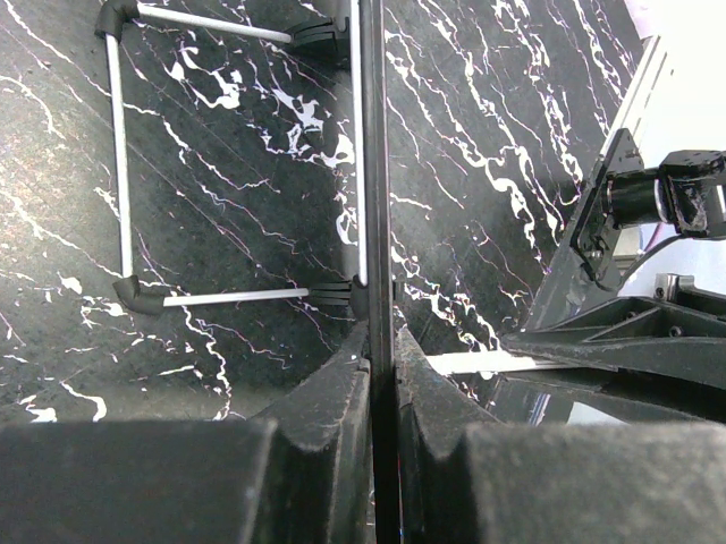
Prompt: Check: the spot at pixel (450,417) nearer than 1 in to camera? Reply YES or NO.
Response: NO.

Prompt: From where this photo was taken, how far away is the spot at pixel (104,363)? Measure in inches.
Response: Approximately 9.6 in.

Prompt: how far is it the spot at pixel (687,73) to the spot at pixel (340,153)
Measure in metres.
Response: Approximately 0.643 m.

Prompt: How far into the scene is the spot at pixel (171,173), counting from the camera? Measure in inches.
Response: Approximately 10.4 in.

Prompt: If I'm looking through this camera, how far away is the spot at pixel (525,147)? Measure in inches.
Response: Approximately 18.3 in.

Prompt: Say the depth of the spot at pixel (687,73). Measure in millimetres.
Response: Approximately 688 mm.

